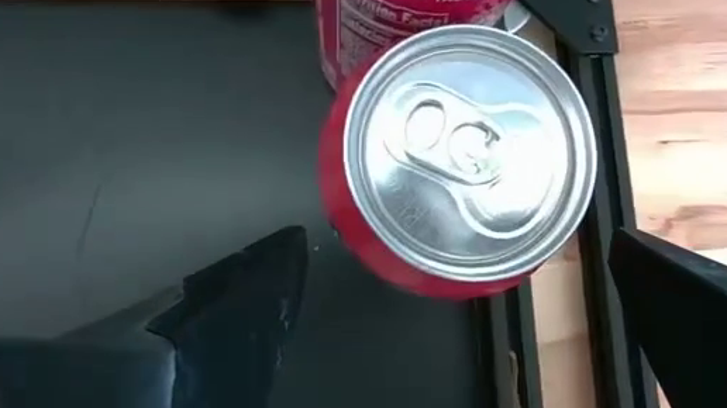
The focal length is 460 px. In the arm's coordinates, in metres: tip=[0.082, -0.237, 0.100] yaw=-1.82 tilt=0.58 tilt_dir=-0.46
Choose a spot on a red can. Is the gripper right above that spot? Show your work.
Red can: at (454, 168)
Spot straight below the gripper: (458, 246)
Offset right in the picture ≈ -0.003 m
Offset up in the picture ≈ 0.017 m
Picture right, in the arm's axes = (cos(yaw), sin(yaw)) = (cos(-1.82), sin(-1.82)) = (-0.247, -0.969)
Picture up, in the arm's axes = (-sin(yaw), cos(yaw)) = (0.969, -0.247)
Move = offset right × picture right + offset up × picture up = -0.003 × (-0.247, -0.969) + 0.017 × (0.969, -0.247) = (0.017, -0.001) m
New position = tip + move = (0.082, -0.237) + (0.017, -0.001) = (0.099, -0.238) m
Length of the move = √(0.017² + (-0.001)²) = 0.017 m
Lined up (within 0.02 m)? 0.017 < 0.02, so yes
